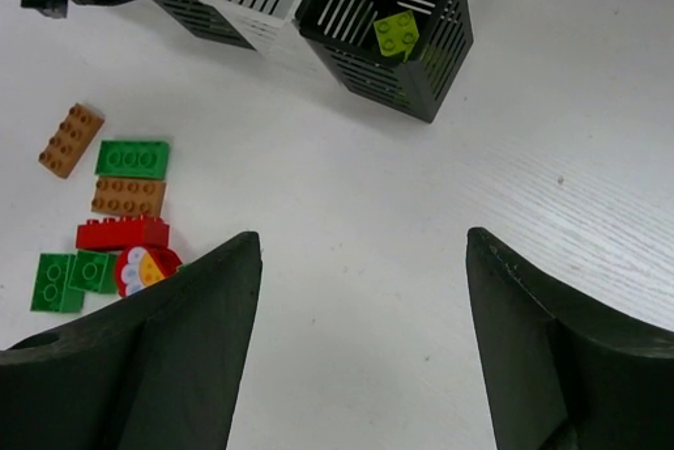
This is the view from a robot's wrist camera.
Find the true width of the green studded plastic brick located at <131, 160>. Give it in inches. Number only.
1.2
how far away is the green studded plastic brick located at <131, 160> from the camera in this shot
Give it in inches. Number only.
17.4
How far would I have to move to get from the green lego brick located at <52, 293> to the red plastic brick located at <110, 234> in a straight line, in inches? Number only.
3.1
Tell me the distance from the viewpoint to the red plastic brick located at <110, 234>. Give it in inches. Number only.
15.8
